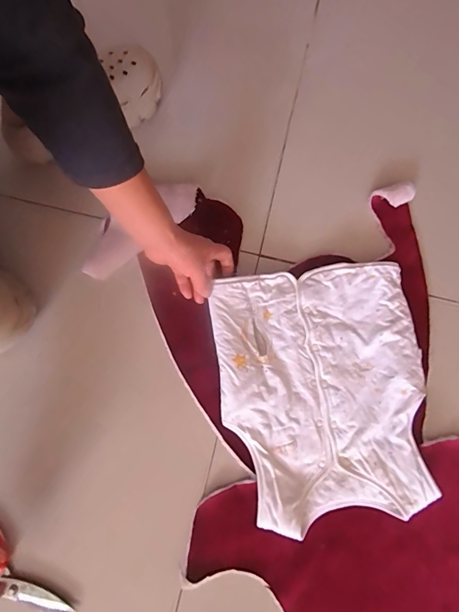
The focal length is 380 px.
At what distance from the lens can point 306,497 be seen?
0.495m

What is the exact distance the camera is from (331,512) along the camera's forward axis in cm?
49.5

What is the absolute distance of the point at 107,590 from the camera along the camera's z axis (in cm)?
47.8

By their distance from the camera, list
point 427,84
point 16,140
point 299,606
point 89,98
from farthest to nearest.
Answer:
point 427,84 > point 16,140 > point 299,606 > point 89,98

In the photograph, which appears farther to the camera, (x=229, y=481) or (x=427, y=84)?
(x=427, y=84)

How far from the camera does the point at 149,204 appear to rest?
1.293 feet

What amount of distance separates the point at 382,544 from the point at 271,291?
0.353 m

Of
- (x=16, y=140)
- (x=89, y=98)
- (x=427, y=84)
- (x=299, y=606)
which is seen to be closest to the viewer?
(x=89, y=98)

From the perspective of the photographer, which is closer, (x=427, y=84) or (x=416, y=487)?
(x=416, y=487)

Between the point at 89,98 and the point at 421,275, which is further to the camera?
the point at 421,275

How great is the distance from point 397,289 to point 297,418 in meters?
0.230

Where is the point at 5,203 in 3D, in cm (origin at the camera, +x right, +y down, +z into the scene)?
(-34.7, -15.9, 56.9)

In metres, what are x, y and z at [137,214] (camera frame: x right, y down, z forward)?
(-0.098, -0.098, 0.396)

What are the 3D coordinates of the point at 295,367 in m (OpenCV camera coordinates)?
(0.090, 0.085, 0.526)

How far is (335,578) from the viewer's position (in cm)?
48.0

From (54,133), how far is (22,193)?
12.25 inches

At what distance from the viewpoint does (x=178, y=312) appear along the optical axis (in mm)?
546

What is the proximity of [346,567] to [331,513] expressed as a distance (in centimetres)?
6.2

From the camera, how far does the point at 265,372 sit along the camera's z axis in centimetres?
51.4

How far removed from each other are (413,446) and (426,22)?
4.286 ft

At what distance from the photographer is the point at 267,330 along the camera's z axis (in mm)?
533

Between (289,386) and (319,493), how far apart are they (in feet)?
0.455

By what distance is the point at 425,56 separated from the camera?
1219 mm
